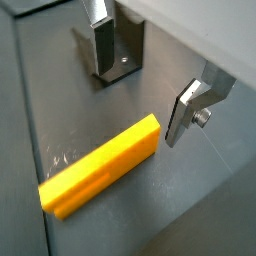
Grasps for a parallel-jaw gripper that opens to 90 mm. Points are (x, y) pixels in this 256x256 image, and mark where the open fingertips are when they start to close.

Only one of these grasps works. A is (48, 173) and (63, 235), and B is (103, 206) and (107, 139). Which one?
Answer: B

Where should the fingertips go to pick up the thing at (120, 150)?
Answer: [[97, 146], [114, 197]]

